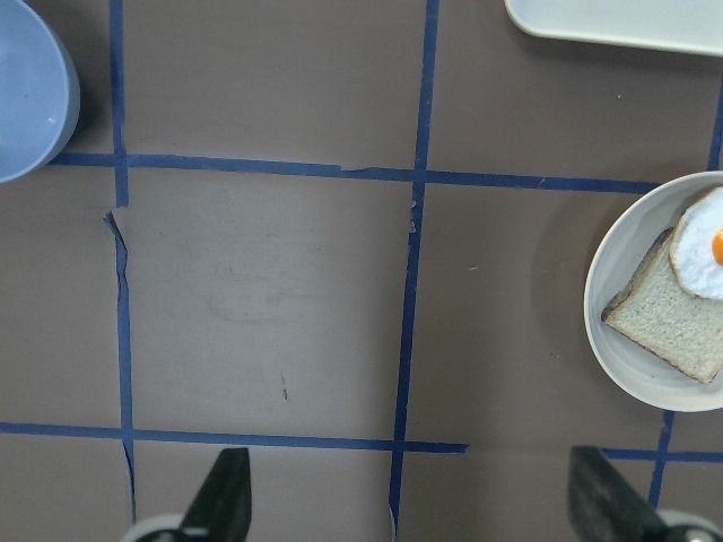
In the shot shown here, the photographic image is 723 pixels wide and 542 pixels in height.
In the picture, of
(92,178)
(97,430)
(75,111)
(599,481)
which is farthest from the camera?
(97,430)

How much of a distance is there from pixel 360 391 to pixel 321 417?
43mm

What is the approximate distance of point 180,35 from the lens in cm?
40.2

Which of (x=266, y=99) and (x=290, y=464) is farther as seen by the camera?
(x=290, y=464)

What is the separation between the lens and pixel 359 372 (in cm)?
45.7

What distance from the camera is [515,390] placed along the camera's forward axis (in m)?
0.463

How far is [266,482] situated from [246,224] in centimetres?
23.5

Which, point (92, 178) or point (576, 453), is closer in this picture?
point (576, 453)

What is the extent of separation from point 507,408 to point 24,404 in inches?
16.72

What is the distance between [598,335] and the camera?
0.438 meters

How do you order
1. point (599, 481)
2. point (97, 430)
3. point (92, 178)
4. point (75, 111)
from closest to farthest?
point (599, 481)
point (75, 111)
point (92, 178)
point (97, 430)

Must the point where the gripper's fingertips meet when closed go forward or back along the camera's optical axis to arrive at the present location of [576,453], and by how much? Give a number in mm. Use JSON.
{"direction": "back", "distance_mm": 18}

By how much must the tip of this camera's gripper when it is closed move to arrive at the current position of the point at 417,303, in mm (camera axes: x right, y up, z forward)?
(33, 32, 286)

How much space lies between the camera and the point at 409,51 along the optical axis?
40.8cm

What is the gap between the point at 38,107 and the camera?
0.404 m

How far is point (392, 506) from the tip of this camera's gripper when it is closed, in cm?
35.9

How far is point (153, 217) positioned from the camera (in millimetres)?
428

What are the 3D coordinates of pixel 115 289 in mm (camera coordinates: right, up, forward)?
(-208, -14, 438)

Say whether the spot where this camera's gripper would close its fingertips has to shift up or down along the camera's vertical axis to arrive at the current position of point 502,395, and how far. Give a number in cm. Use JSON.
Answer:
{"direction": "down", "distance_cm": 5.1}

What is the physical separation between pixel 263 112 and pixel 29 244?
0.727 feet

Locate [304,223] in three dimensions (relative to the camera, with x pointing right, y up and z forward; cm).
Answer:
(-4.9, 4.1, 43.1)

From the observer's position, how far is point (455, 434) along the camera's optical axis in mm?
470

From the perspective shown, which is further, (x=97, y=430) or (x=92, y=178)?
(x=97, y=430)

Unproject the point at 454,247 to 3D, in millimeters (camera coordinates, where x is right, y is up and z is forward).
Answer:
(75, 21, 438)

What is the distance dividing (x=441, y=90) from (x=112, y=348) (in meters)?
0.348

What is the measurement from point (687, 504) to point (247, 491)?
505 millimetres

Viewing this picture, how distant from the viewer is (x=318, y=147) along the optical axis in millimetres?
420
